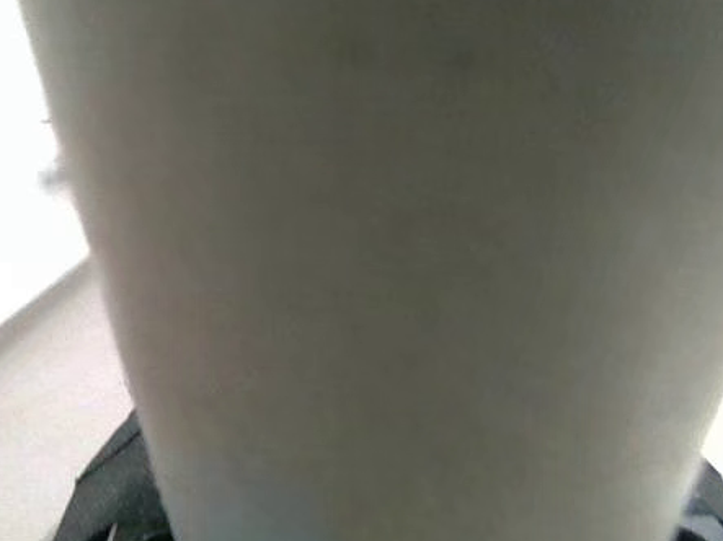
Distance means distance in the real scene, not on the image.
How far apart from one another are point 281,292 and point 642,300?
24 millimetres

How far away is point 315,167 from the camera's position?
0.125ft

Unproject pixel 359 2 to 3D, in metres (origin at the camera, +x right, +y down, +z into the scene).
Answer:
(0.000, -0.014, 0.035)

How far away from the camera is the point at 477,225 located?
0.040 m

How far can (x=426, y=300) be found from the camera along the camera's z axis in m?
0.042

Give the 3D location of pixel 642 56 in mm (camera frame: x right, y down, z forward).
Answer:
(16, -12, 37)

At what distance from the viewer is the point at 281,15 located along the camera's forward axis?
3.5 centimetres

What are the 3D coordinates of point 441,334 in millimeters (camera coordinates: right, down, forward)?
(5, 4, 43)

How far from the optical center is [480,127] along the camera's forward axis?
0.123ft

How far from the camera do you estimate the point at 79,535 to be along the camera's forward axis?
6.1cm

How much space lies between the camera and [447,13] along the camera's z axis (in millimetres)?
35

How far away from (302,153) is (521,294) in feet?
0.054

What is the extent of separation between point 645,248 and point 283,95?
0.025 m

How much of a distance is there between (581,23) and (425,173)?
1.2 cm

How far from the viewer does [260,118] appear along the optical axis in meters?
0.037

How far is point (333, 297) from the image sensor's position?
42 mm
